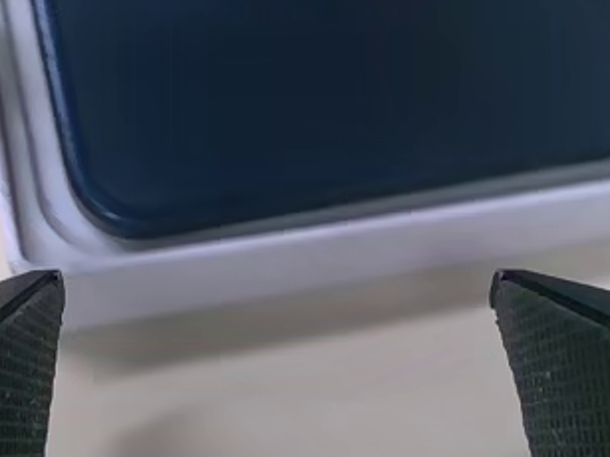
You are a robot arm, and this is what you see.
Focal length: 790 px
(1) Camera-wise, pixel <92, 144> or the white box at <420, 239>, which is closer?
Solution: Pixel <92, 144>
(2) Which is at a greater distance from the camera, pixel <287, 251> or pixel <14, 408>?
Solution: Pixel <287, 251>
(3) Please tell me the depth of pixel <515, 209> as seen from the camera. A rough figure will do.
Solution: Approximately 15 centimeters
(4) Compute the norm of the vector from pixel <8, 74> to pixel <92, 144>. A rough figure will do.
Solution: Approximately 3 centimeters
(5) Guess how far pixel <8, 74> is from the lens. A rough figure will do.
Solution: Approximately 14 centimeters
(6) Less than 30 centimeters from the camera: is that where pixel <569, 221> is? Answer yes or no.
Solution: Yes
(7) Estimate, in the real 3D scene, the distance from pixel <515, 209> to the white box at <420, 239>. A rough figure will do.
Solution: Approximately 2 centimeters
